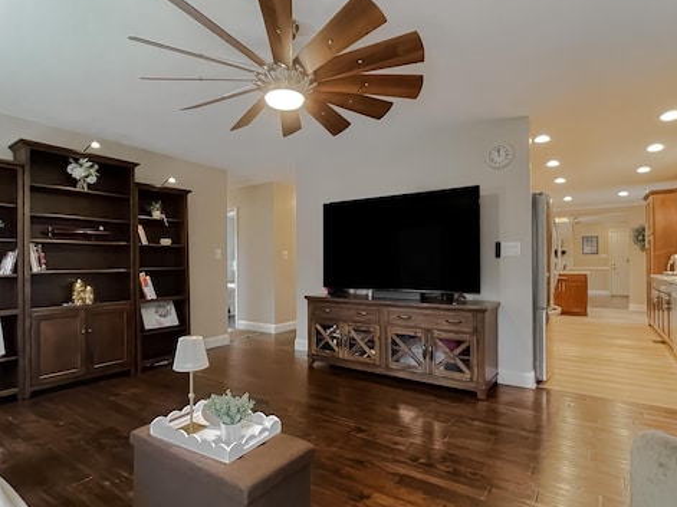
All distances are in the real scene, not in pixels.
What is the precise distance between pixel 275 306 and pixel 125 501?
4593 mm

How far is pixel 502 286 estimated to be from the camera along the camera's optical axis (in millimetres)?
3731

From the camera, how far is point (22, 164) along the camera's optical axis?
3.35 m

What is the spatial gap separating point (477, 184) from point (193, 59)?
2.71m

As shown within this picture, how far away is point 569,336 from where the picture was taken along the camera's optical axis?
232 inches

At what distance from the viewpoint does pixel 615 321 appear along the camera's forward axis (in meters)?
7.22

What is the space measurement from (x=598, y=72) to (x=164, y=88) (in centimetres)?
322

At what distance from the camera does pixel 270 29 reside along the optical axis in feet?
6.03

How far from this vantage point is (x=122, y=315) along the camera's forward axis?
391 centimetres

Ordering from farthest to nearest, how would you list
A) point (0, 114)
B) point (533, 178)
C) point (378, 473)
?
point (533, 178) → point (0, 114) → point (378, 473)

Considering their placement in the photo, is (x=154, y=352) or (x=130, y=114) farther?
(x=154, y=352)

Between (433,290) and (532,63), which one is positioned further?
(433,290)

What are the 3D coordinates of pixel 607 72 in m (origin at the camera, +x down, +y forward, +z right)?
(-1.29, 2.91, 1.94)

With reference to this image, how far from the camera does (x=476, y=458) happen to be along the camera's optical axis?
221 centimetres

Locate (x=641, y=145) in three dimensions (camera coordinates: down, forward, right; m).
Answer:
(-1.26, 4.73, 3.59)

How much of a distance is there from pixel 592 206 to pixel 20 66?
10.5 meters

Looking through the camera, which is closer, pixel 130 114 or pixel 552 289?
pixel 130 114

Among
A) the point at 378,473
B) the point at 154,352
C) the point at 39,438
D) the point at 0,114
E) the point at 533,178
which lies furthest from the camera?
the point at 533,178

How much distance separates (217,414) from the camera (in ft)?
4.79

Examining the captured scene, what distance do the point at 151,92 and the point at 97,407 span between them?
256cm

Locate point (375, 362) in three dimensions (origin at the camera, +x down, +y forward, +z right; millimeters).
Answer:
(1101, 3799, 370)

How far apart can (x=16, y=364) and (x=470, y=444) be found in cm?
377

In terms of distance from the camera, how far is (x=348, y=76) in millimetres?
2209
